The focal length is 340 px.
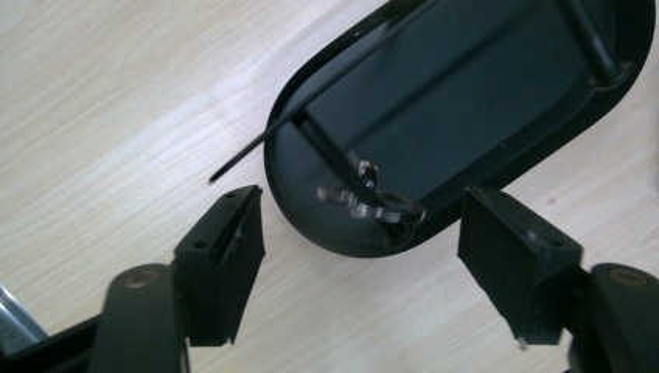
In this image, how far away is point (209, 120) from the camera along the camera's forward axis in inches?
9.83

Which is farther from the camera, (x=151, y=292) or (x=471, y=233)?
(x=471, y=233)

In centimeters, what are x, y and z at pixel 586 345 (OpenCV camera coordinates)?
(4.9, 3.0, 6.4)

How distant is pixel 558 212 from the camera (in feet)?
0.92

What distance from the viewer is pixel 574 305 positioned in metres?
0.07

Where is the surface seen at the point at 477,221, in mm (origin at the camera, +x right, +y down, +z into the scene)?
(40, 9, 91)

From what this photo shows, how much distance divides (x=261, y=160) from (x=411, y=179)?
118 mm

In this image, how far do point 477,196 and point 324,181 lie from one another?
17.9 centimetres

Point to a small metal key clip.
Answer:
[364, 209]

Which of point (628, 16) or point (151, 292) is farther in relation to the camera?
point (628, 16)

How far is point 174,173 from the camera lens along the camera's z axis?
0.837 ft

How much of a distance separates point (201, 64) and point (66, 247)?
0.18 meters

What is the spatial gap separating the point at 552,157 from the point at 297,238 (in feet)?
0.71

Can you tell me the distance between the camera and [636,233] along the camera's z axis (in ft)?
0.95

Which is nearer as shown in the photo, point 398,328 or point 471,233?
point 471,233

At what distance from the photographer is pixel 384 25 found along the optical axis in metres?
0.24

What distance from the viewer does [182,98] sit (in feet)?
0.81

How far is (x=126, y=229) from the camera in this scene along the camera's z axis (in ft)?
0.85
